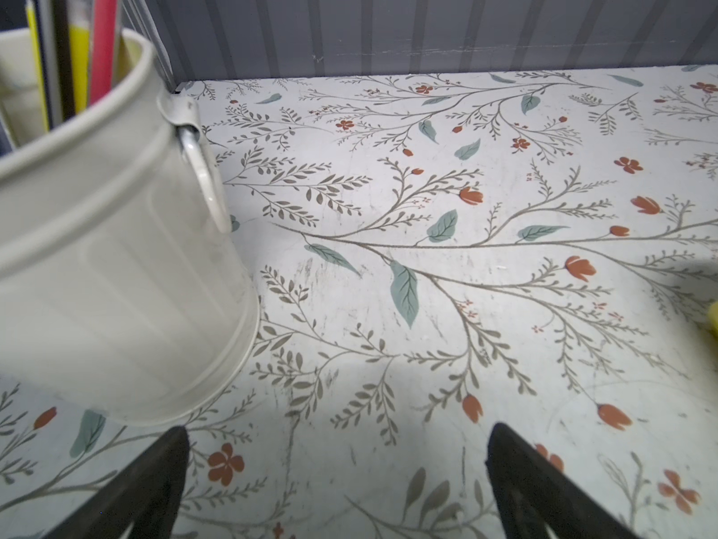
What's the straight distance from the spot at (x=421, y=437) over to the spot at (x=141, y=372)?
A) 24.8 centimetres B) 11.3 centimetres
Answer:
B)
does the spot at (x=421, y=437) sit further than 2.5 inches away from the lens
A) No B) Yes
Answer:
B)
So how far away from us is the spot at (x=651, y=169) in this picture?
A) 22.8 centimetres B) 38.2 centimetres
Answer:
A)
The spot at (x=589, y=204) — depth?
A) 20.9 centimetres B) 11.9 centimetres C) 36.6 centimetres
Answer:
A)
